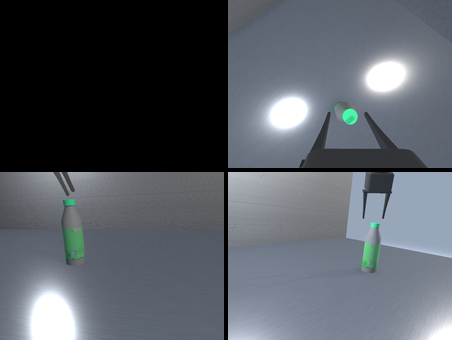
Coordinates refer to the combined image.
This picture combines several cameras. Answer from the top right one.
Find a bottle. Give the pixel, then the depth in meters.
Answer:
[347, 113], 0.161 meters

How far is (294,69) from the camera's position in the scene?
1.089ft

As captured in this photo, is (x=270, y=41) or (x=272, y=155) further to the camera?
(x=270, y=41)

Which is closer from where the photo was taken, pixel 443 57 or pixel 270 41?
pixel 270 41

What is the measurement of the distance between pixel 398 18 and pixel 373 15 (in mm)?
139

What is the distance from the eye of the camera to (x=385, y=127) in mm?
323

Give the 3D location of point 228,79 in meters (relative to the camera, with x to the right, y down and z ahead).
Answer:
(-0.414, -0.015, 0.300)

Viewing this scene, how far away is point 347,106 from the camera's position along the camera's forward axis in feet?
0.63

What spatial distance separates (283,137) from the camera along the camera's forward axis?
28.3cm

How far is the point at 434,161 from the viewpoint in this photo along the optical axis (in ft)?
1.04

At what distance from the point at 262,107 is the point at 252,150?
0.14 metres

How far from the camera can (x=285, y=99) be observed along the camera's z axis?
307 mm

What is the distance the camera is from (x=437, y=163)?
318mm

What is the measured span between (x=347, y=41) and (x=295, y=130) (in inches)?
16.80

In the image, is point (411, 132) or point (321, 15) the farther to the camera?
point (321, 15)

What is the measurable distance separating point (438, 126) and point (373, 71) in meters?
0.36

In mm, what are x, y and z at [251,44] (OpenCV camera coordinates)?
(-362, -161, 333)

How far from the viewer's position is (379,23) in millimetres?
420
